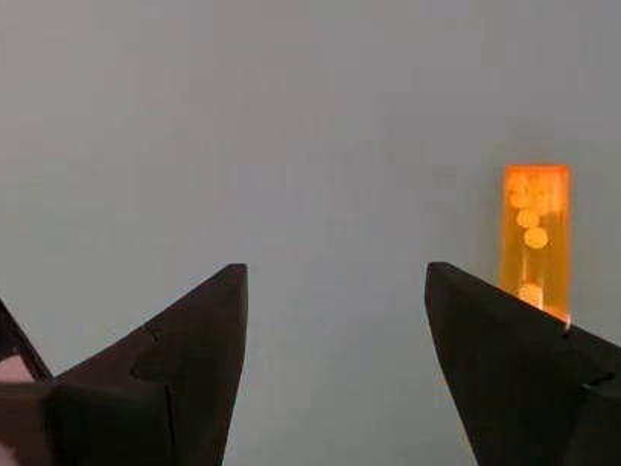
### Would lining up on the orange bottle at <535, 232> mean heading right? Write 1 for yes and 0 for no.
1

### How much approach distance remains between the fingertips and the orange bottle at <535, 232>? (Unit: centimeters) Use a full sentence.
Along where the gripper points, the separation between its tips and the orange bottle at <535, 232> is 6.6 centimeters.

